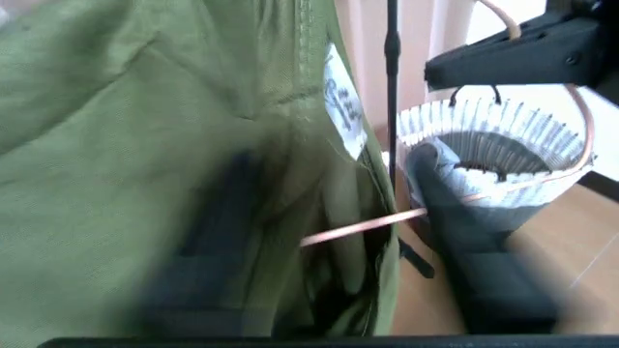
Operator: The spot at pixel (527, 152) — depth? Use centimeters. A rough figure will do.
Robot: around 103 cm
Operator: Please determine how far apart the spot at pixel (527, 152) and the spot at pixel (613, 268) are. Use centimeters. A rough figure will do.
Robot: around 48 cm
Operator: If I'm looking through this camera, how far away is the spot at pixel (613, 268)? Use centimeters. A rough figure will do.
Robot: around 103 cm
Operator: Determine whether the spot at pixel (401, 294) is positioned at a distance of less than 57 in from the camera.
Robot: yes
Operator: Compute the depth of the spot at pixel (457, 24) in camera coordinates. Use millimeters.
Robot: around 1247 mm
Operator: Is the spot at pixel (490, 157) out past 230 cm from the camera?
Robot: no
